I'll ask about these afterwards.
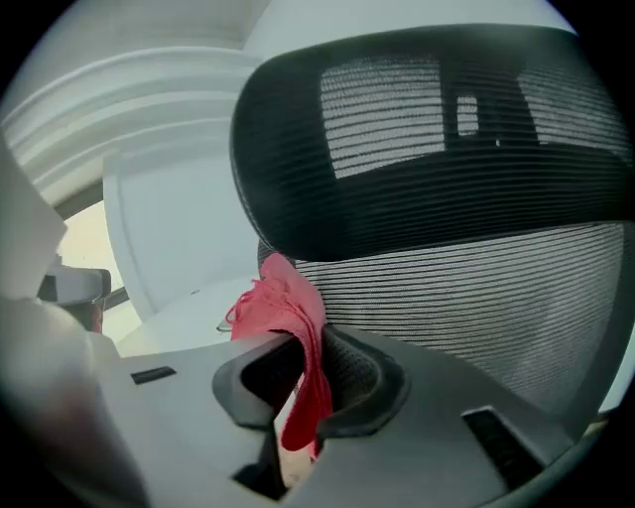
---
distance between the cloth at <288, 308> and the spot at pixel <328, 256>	5.0 centimetres
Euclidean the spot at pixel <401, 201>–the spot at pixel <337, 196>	3.2 centimetres
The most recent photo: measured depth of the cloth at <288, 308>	10.8 centimetres
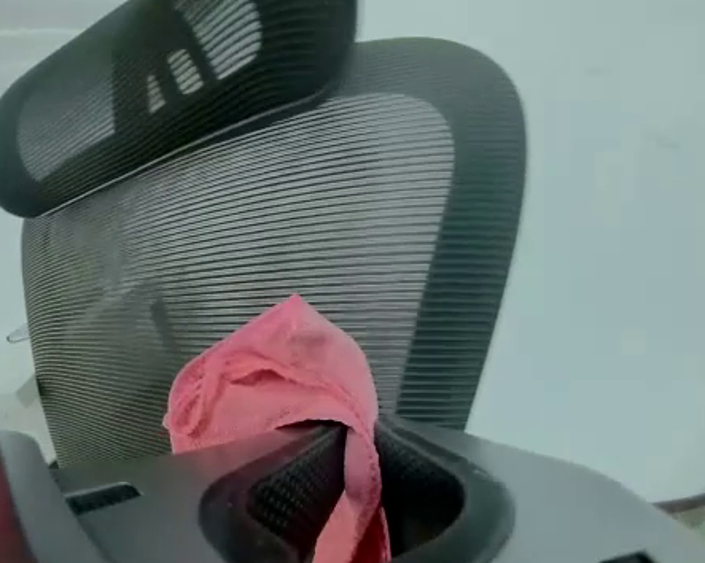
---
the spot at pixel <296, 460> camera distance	6.4 centimetres
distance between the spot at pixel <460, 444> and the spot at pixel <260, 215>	14.7 centimetres
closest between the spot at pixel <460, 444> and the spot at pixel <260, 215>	the spot at pixel <460, 444>
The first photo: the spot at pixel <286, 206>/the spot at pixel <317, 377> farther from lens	the spot at pixel <317, 377>
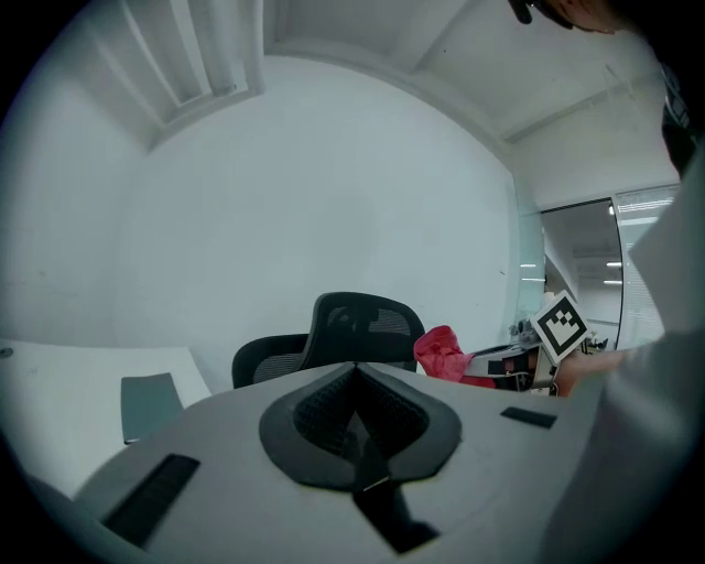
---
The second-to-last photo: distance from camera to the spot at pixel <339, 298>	13.1 centimetres
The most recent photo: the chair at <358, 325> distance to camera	35.6 centimetres
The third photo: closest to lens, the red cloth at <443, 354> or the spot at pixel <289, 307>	the red cloth at <443, 354>
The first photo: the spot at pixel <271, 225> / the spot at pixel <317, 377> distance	11.2 centimetres
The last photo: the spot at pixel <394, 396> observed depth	6.9 centimetres
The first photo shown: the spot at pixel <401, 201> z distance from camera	6.7 centimetres
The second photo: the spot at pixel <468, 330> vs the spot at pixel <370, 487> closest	the spot at pixel <370, 487>
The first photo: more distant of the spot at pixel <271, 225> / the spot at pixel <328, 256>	the spot at pixel <328, 256>
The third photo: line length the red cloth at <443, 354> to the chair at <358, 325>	18.5 centimetres
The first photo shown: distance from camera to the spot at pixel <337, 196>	6.9 centimetres
